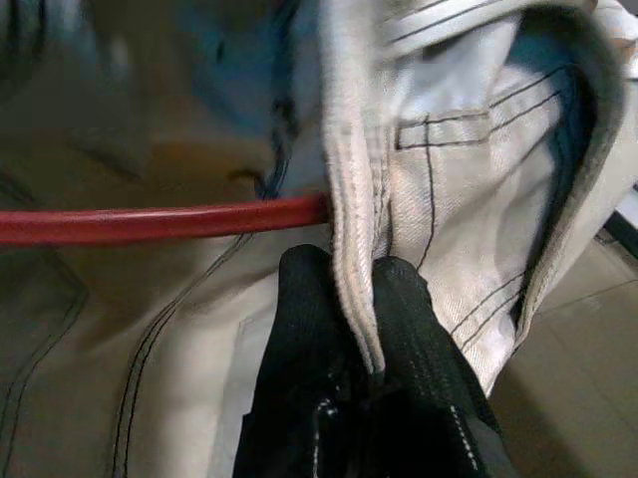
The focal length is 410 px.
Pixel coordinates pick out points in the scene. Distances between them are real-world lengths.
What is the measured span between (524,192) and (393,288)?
0.077 meters

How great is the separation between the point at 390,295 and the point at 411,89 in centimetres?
5.2

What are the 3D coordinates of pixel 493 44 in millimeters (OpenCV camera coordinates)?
(44, -49, 100)

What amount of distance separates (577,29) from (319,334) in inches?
4.33

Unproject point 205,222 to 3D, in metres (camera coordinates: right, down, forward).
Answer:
(-0.017, -0.002, 0.063)

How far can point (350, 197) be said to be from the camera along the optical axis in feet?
0.219

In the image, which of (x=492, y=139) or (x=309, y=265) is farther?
(x=492, y=139)

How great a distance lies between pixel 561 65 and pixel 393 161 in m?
0.065

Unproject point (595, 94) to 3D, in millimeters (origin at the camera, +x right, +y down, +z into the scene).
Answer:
(80, -41, 115)

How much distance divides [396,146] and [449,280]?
0.162ft

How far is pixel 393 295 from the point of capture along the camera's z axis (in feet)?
0.227

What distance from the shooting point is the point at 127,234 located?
0.059 meters

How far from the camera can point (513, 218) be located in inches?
4.97

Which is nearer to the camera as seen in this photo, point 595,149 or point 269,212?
point 269,212

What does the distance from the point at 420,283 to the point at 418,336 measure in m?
0.013

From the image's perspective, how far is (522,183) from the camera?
0.122m

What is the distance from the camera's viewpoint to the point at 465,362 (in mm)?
67

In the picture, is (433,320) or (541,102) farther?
(541,102)

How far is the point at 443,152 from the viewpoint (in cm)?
9.9

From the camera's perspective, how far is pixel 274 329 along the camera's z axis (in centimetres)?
6.6

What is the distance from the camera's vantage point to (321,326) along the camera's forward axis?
0.209 feet
